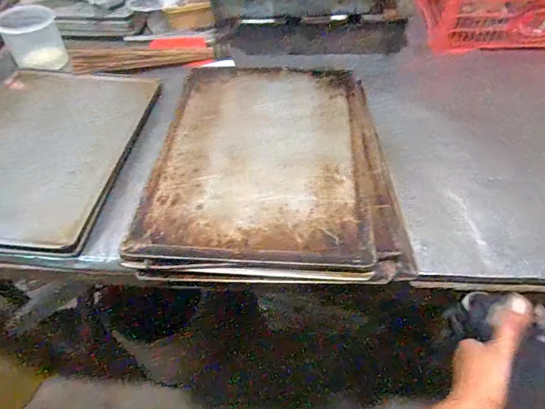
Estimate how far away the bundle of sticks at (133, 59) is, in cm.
91.4
